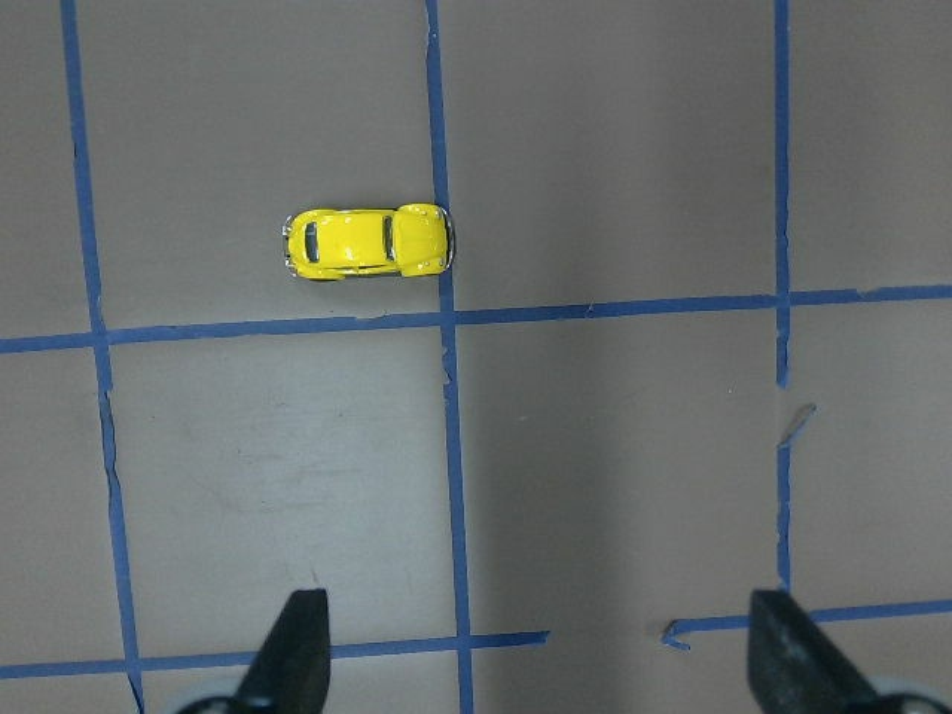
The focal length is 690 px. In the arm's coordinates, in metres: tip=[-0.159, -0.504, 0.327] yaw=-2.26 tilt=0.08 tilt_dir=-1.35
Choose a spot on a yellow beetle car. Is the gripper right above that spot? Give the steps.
Yellow beetle car: pixel (408, 241)
Where the gripper would land: (477, 418)
Error right in the image: about -0.044 m
Error up in the image: about 0.121 m
Image right, in the arm's axes = (cos(yaw), sin(yaw)) = (cos(-2.26), sin(-2.26)) = (-0.636, -0.772)
Image up, in the arm's axes = (-sin(yaw), cos(yaw)) = (0.772, -0.636)
Move = error right * image right + error up * image up = -0.044 * (-0.636, -0.772) + 0.121 * (0.772, -0.636) = (0.121, -0.043) m
Goal = tip + move = (-0.159, -0.504) + (0.121, -0.043) = (-0.038, -0.547) m
Distance to move = sqrt(0.121^2 + (-0.043)^2) = 0.128 m
Lined up (within 0.02 m)? 0.128 >= 0.02, so no
